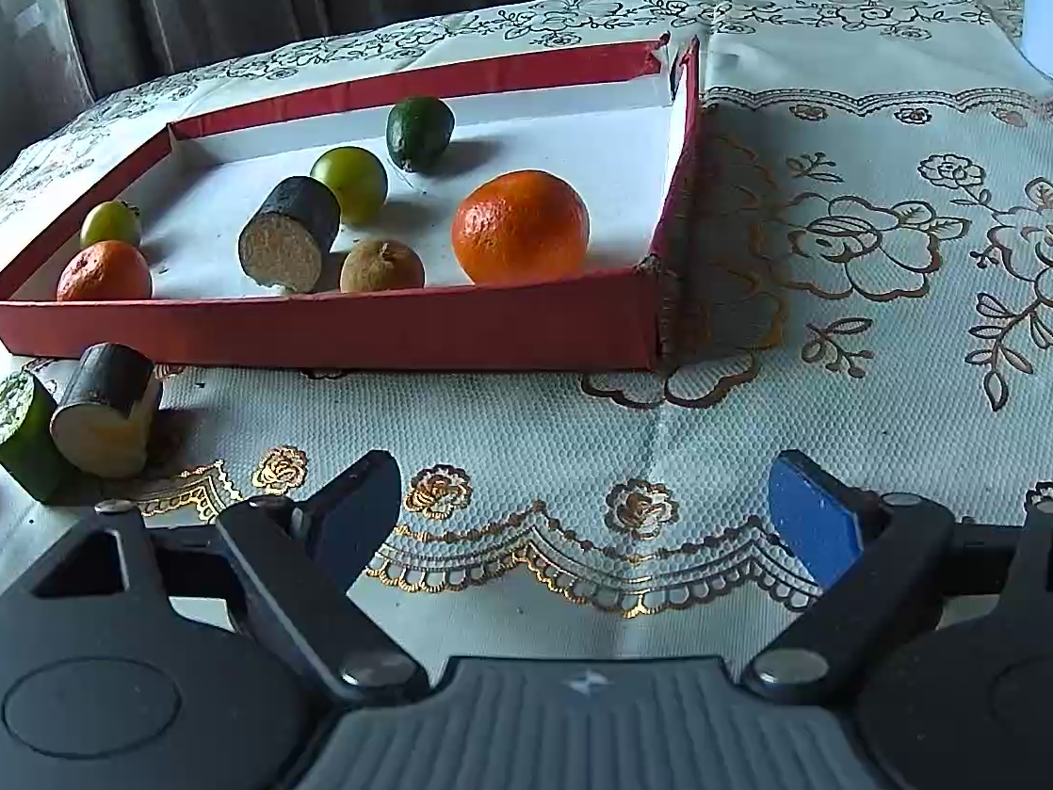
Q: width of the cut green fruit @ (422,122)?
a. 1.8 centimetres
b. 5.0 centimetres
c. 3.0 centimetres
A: c
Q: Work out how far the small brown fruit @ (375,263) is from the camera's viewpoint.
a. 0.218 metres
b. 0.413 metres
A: a
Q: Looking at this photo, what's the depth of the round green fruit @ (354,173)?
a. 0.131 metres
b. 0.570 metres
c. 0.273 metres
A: c
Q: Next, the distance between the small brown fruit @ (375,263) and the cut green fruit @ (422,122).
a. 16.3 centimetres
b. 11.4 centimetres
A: b
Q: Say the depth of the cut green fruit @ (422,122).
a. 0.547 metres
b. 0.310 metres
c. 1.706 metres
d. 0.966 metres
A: b
